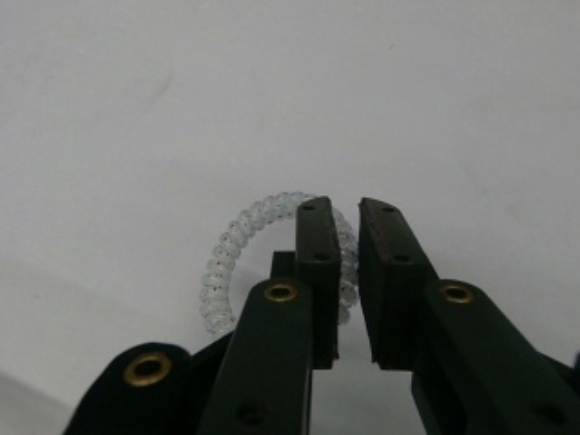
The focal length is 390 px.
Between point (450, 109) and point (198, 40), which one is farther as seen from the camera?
point (198, 40)

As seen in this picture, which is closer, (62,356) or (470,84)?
(62,356)

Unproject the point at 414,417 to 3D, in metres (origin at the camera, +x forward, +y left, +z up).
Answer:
(0.126, -0.041, -0.065)

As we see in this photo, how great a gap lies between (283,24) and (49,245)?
0.586 ft

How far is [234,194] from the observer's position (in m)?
0.178

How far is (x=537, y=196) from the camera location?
0.165 metres

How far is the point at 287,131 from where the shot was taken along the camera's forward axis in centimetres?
19.6

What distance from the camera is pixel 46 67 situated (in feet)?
0.774

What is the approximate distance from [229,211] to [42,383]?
9.2 cm

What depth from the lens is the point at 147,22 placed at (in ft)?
0.831

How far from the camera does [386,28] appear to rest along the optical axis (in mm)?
234

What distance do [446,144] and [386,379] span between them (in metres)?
0.112

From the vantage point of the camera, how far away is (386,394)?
5.11 inches

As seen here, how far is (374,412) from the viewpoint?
12.7 centimetres

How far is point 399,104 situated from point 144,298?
15.1cm

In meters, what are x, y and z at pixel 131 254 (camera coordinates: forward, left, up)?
(0.166, 0.065, -0.015)

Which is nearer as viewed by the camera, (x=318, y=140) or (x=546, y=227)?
(x=546, y=227)

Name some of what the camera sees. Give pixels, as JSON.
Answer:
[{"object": "clear spiral hair tie", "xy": [227, 245]}]
